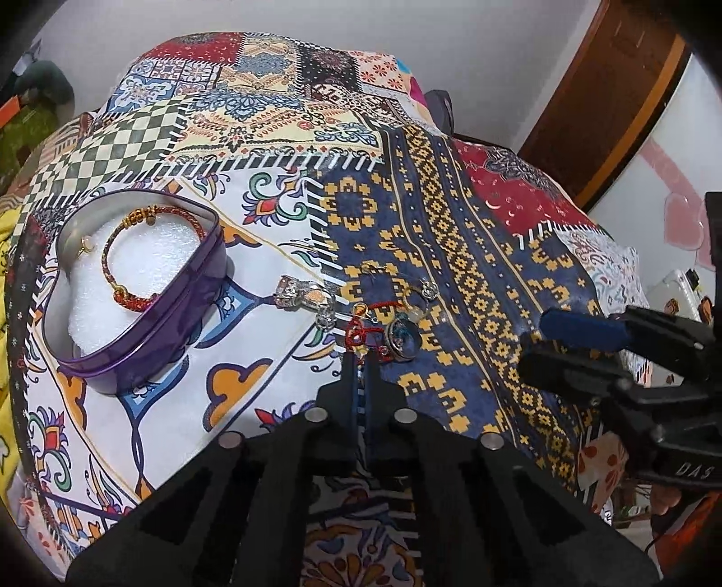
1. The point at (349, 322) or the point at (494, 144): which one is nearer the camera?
the point at (349, 322)
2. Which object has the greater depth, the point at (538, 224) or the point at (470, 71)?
the point at (470, 71)
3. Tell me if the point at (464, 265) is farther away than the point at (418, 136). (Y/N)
N
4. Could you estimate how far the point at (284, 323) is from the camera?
0.131 metres
